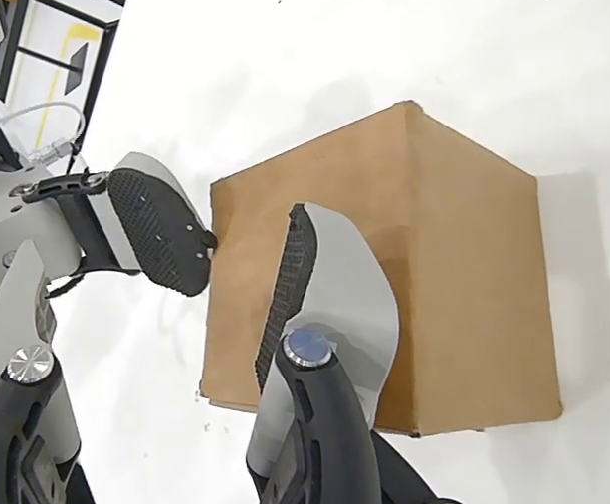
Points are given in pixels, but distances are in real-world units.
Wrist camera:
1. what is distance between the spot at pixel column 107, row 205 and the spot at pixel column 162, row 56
Approx. 0.294 m
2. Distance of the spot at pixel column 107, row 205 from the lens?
Approx. 0.178 m
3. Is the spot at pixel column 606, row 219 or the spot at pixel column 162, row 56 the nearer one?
The spot at pixel column 606, row 219
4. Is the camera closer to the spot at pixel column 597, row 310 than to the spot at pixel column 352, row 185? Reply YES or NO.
NO
